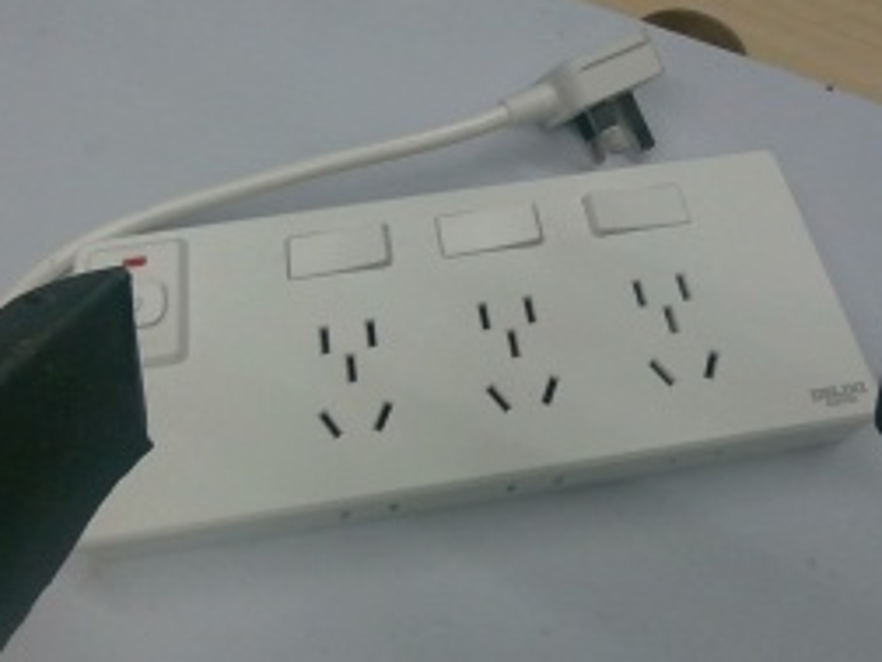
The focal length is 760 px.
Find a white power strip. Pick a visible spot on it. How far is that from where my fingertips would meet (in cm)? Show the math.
Where the fingertips would meet: pixel (496, 288), depth: about 11.2 cm
White power strip: pixel (505, 341), depth: about 20.6 cm
Ahead = object depth - fingertip depth = 20.6 - 11.2 = 9.4 cm
Right of the fingertips: about 1.0 cm
Down from the fingertips: about 2.0 cm
Distance = sqrt(ahead^2 + right^2 + down^2) = sqrt(9.4^2 + 1.0^2 + 2.0^2) = 9.7 cm
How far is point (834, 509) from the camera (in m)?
0.207
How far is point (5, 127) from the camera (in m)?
0.276
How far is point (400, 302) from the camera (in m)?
0.212
